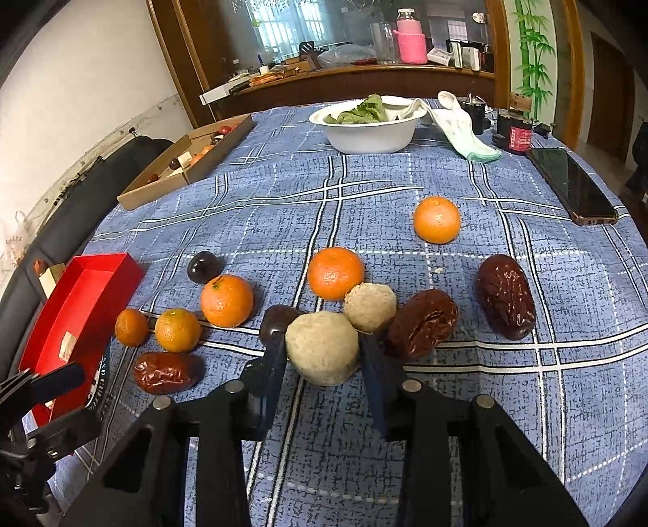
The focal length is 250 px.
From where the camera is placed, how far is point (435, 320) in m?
0.11

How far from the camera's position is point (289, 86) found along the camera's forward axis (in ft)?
2.17

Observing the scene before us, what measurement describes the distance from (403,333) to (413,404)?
44 millimetres

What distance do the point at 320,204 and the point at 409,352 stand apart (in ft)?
0.53

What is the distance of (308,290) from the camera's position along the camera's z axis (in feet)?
0.54

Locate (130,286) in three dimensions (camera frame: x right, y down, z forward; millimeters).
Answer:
(-204, 15, 205)

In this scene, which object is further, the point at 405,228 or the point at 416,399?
the point at 405,228

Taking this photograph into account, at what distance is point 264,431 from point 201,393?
0.290 feet

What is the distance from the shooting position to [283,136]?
393 mm

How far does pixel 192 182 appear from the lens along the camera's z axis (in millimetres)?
325

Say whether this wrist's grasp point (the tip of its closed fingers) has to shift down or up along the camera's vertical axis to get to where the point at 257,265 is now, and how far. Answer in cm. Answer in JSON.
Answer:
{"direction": "up", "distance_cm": 4.3}

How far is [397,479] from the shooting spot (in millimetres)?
81

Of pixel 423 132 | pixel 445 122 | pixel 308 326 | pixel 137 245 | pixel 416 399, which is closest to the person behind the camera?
pixel 416 399

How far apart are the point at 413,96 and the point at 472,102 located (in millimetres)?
363

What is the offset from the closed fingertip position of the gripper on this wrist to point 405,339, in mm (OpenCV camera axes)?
(37, -6, -21)

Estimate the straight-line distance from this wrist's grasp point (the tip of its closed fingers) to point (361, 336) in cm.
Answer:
2.3

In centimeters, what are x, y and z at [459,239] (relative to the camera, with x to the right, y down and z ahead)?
(10.2, -2.5, 16.7)

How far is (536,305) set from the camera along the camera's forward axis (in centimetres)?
11.7

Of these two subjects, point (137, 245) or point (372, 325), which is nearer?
point (372, 325)

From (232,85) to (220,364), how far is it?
1083mm

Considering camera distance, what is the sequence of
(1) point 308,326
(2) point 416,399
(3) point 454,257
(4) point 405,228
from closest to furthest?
(2) point 416,399 → (1) point 308,326 → (3) point 454,257 → (4) point 405,228

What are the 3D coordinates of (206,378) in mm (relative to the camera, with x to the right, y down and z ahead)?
(-74, 67, 135)

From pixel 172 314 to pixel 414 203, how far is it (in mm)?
205

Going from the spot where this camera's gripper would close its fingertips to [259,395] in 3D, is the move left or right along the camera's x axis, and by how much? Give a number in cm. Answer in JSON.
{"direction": "left", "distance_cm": 2.2}

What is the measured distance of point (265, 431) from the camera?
0.218ft

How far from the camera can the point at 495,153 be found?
219 mm
